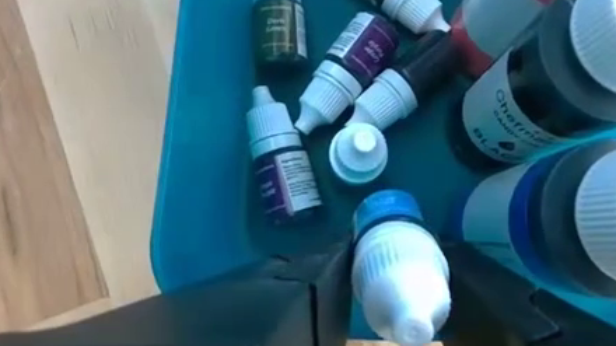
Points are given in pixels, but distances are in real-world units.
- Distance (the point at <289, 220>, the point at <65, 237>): 80 millimeters
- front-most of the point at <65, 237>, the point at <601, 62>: the point at <601, 62>
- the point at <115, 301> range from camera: 160 millimeters
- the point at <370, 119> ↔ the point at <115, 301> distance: 105 millimeters
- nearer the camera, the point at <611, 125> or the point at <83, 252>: the point at <611, 125>
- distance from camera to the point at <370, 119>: 147 millimeters
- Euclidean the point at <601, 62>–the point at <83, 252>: 163 millimeters
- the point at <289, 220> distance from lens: 145 millimeters
